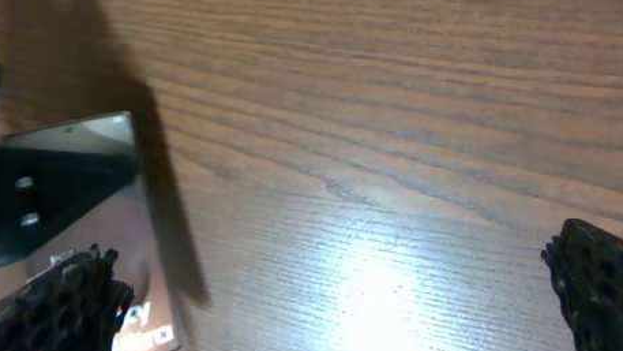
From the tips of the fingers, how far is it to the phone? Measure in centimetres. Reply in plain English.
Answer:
That's about 26.9 centimeters.
